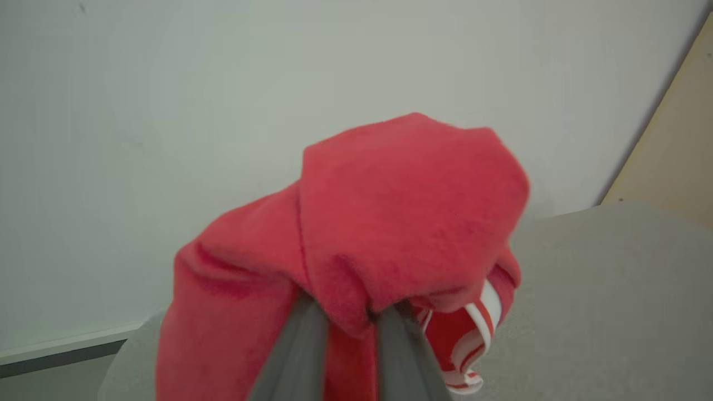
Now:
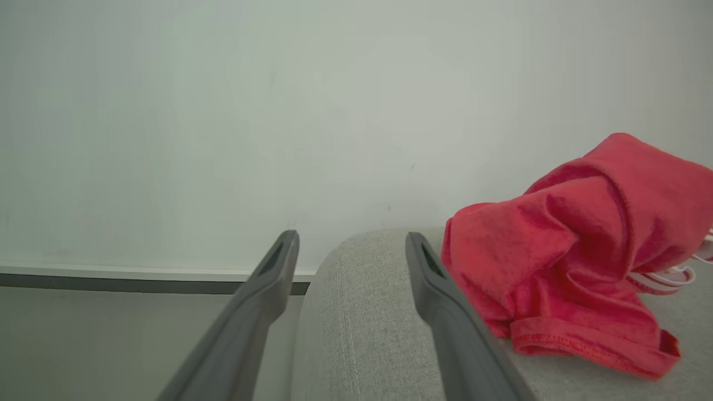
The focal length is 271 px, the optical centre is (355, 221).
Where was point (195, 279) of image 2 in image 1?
[66, 347]
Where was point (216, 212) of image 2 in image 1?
[62, 274]
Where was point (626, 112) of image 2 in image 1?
[510, 97]
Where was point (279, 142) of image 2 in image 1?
[111, 186]
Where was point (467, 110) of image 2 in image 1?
[338, 117]
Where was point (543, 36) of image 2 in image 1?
[407, 25]
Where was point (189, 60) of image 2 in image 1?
out of view
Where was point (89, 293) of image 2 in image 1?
out of view
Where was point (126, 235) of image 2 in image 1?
out of view
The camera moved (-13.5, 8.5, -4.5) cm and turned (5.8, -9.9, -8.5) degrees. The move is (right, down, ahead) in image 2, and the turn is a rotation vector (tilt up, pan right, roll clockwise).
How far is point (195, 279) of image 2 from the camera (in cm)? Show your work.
Same point in image 1: (66, 347)
Lens distortion: too large to triangulate
Depth by eye ≈ 59.0 cm
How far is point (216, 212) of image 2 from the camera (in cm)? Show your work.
Same point in image 1: (62, 274)
Lens distortion: too large to triangulate
Depth by eye ≈ 53.2 cm
